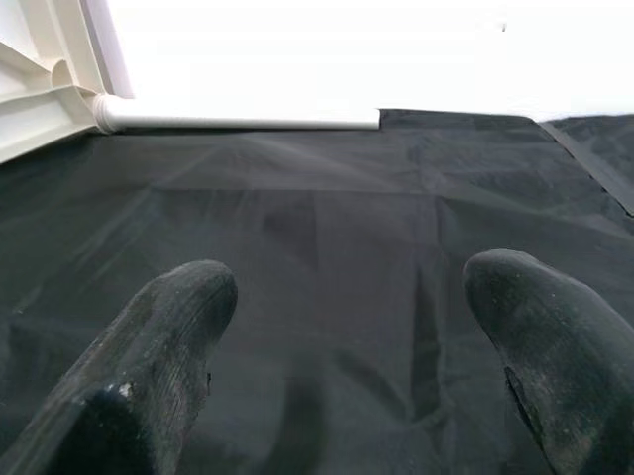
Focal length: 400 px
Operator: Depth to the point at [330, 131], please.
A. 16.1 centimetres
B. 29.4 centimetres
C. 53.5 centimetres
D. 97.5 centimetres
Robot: C. 53.5 centimetres
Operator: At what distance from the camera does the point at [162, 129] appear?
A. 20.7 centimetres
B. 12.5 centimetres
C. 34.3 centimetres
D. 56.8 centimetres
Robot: D. 56.8 centimetres
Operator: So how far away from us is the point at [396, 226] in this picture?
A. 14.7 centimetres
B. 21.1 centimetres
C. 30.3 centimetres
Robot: C. 30.3 centimetres
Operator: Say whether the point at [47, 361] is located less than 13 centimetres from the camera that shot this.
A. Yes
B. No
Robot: B. No
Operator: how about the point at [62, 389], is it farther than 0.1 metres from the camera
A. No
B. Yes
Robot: A. No
